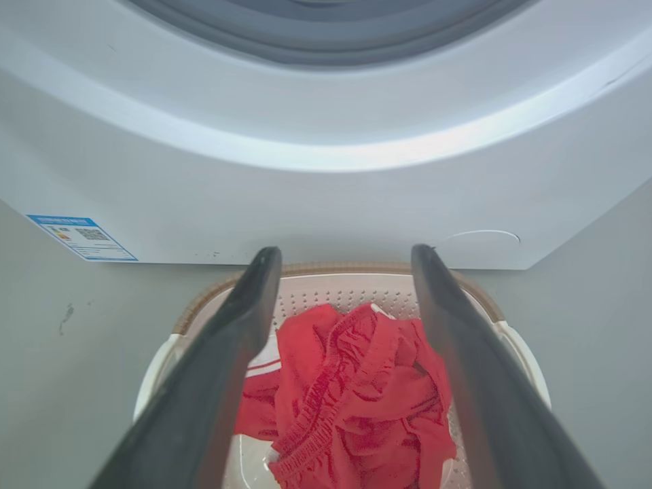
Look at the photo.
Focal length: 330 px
The camera is separated from the surface at [337, 244] by 0.393 metres.
For the surface at [123, 414] versus the surface at [524, 49], closer to the camera is the surface at [524, 49].
The surface at [70, 348] is at a depth of 0.440 metres.
The surface at [623, 331] is at a depth of 0.443 metres.
The surface at [70, 348] and the surface at [524, 49] sit about 0.568 metres from each other.
